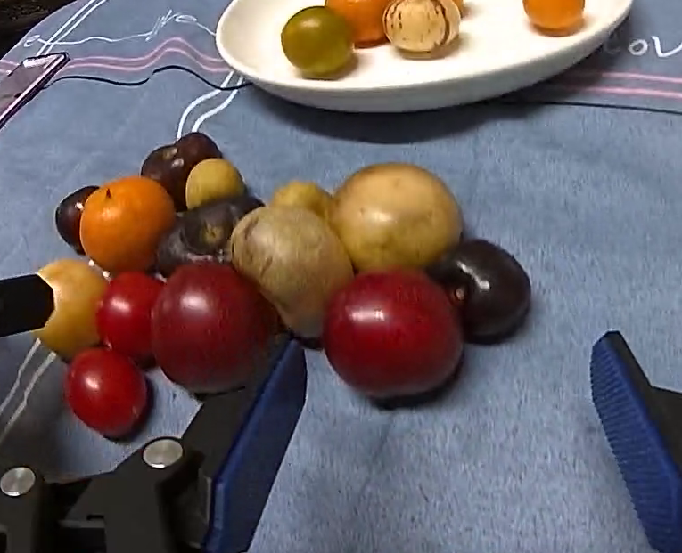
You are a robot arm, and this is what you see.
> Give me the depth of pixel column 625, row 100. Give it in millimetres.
218 millimetres
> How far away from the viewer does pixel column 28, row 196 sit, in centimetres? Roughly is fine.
30 centimetres
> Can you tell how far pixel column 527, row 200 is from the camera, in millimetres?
198 millimetres
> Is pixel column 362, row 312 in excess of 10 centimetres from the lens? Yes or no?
yes
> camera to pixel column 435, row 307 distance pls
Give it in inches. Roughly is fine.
6 inches
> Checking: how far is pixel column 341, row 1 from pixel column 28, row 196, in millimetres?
221 millimetres
